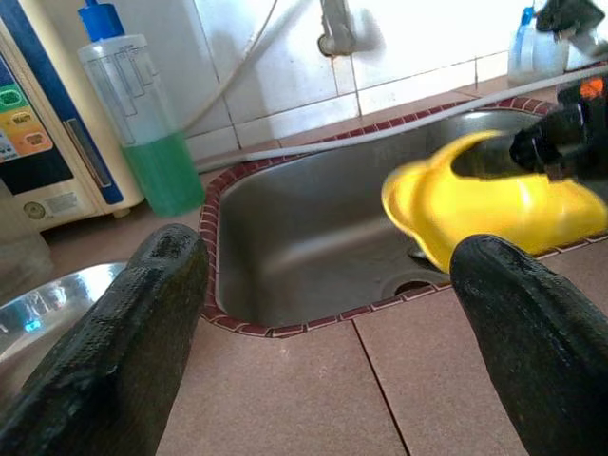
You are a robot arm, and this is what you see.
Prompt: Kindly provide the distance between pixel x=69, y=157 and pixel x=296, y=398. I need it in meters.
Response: 0.325 meters.

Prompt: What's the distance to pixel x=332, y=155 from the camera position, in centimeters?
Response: 51.3 centimeters.

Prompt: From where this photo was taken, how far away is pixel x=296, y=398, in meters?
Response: 0.180 meters.

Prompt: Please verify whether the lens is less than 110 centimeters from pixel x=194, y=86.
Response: Yes.

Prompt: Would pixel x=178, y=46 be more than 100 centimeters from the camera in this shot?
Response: No.

